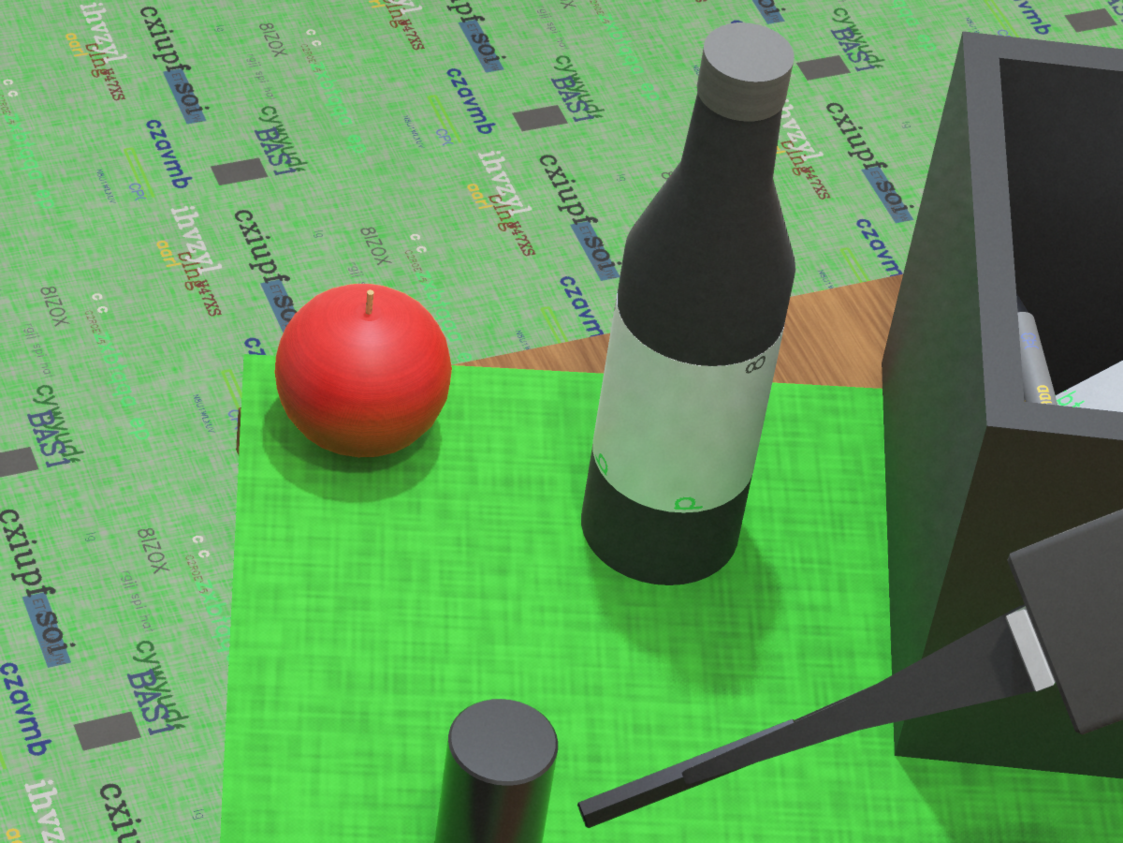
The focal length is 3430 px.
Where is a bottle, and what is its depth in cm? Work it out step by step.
Pixel: (696, 330)
Edge pixels: (618, 287), (784, 320)
Span in pixels = sqrt((784 - 618)**2 + (320 - 287)**2) = 169 px
True span ~ 5.9 cm
Distance from the camera = focal length * true span / span in pixels = 3430 * 5.9 / 169 = 119.7 cm
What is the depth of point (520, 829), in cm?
113.7
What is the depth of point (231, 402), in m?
2.588
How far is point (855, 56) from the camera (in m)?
2.954
